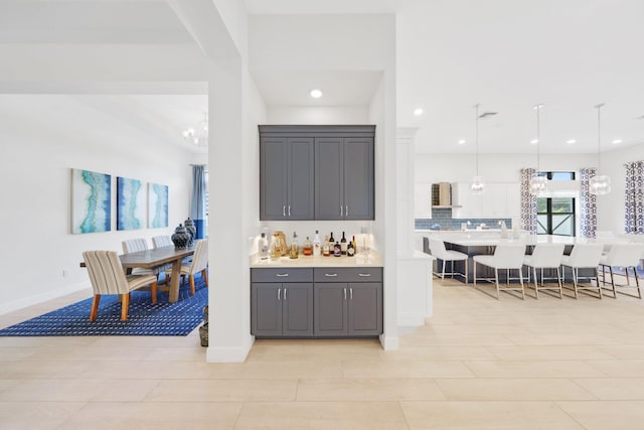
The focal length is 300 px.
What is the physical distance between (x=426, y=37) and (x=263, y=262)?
3.01 metres

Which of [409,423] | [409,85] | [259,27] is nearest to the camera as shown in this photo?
[409,423]

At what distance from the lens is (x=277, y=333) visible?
9.90 feet

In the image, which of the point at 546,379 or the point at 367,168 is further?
the point at 367,168

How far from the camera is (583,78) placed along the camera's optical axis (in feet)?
13.6

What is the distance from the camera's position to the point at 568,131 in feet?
21.8

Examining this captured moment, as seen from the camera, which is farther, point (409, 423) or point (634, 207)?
point (634, 207)

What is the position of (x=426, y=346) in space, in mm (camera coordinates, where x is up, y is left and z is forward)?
(-1343, -1061, 3029)

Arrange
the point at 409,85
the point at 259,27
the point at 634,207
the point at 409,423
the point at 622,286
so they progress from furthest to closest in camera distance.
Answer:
the point at 634,207, the point at 622,286, the point at 409,85, the point at 259,27, the point at 409,423

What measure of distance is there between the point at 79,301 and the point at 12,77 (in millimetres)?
3121

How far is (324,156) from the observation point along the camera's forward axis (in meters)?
3.29

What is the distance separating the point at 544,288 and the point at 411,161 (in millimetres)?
4048

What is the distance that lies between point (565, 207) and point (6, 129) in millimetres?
12877

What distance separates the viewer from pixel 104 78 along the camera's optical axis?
3.02 metres

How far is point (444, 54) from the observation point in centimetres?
361

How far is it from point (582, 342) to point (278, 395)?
3.18 m

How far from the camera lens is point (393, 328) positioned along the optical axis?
117 inches

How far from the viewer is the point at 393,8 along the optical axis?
2.86m

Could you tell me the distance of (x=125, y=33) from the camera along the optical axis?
297 cm

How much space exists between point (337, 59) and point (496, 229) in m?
7.80

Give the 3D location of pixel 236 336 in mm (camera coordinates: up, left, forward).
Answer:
(-1130, 789, 2760)

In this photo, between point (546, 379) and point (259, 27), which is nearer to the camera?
point (546, 379)

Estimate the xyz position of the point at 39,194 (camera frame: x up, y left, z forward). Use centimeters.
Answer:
(30, 416, 439)
